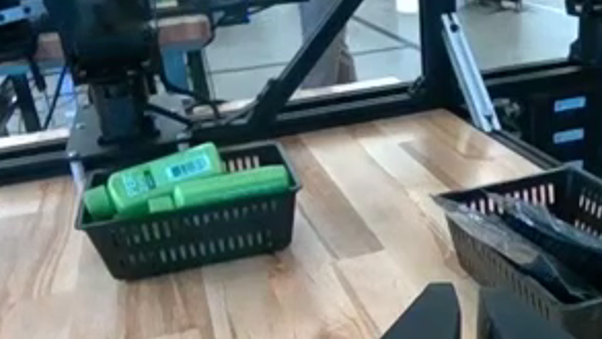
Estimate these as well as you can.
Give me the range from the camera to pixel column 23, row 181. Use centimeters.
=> Approximately 75 centimeters.
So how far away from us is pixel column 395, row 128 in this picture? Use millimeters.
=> Approximately 766 millimeters.
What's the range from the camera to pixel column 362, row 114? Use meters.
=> Approximately 0.80 meters.
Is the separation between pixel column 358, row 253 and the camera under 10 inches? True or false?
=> False.
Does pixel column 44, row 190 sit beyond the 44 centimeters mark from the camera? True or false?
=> True.
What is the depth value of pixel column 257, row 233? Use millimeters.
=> Approximately 508 millimeters.
